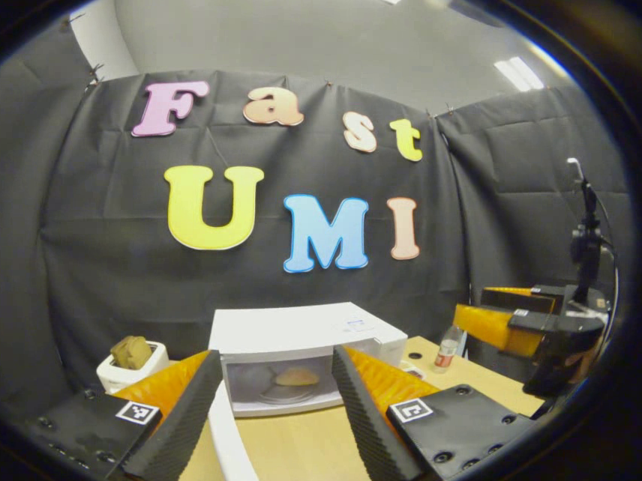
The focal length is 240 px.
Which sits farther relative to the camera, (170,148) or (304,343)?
(170,148)

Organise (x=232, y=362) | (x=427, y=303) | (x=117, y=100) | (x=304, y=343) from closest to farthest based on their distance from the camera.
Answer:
1. (x=232, y=362)
2. (x=304, y=343)
3. (x=117, y=100)
4. (x=427, y=303)

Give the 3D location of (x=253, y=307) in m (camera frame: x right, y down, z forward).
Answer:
(-0.231, 0.269, 0.783)

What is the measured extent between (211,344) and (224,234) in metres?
0.46

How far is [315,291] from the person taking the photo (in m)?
0.91

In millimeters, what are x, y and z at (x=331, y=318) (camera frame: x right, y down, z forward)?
(32, 229, 599)

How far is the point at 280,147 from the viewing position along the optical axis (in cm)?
84.1

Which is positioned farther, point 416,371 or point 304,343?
point 416,371

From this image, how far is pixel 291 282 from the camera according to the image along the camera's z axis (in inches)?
33.86

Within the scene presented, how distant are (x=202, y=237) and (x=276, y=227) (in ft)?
0.86

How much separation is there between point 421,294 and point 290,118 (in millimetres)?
1082

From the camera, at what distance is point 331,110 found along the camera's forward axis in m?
0.90

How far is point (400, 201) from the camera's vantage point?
40.79 inches

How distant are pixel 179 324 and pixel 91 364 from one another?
0.44 m

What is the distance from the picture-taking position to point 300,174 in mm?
873

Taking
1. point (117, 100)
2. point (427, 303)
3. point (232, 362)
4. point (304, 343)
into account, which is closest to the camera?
point (232, 362)

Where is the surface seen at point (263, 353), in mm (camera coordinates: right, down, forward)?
(-97, 236, 385)

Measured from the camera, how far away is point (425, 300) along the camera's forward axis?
109.7 centimetres

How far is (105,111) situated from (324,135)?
36.25 inches

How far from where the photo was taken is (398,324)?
3.415 ft

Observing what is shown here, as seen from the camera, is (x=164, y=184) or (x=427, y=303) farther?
(x=427, y=303)

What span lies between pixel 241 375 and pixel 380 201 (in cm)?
90.8

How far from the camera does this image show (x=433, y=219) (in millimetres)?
1140
